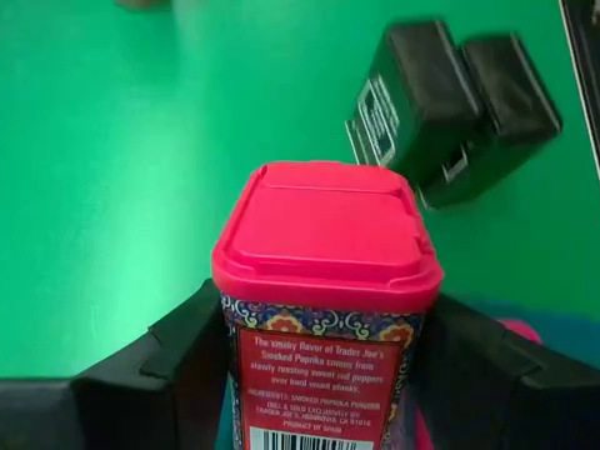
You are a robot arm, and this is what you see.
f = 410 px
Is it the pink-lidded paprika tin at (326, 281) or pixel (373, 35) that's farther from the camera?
Pixel (373, 35)
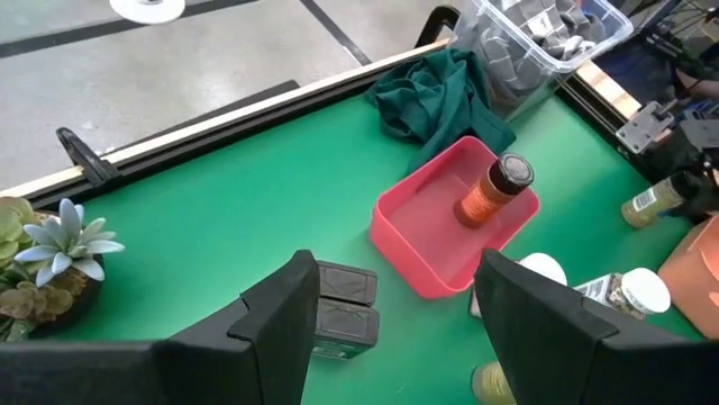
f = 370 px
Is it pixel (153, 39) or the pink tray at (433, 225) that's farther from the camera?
Pixel (153, 39)
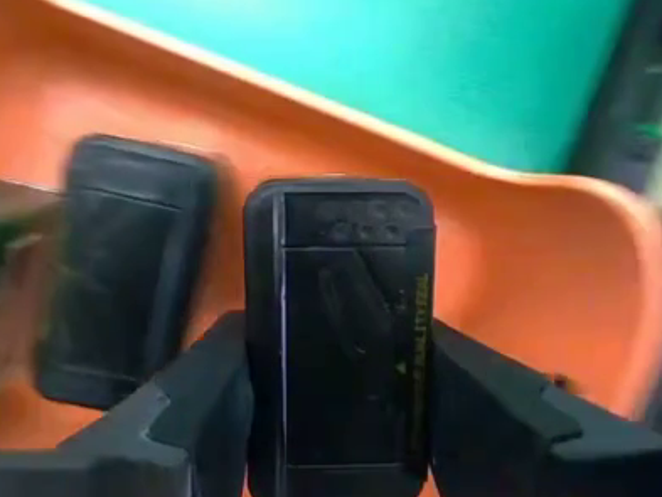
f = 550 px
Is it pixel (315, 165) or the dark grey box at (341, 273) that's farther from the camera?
Pixel (315, 165)
